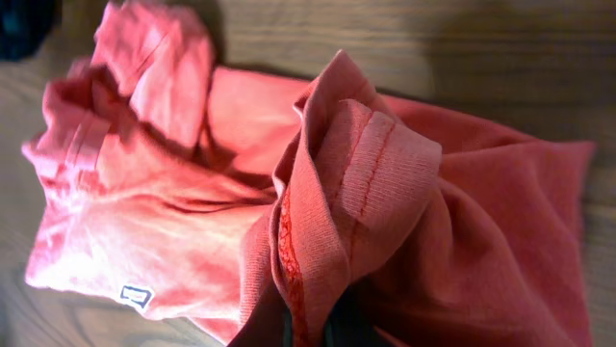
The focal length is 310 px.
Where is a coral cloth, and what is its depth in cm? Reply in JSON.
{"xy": [236, 179], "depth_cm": 22.6}
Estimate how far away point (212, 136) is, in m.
0.242
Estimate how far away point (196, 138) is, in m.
0.238
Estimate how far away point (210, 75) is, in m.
0.236
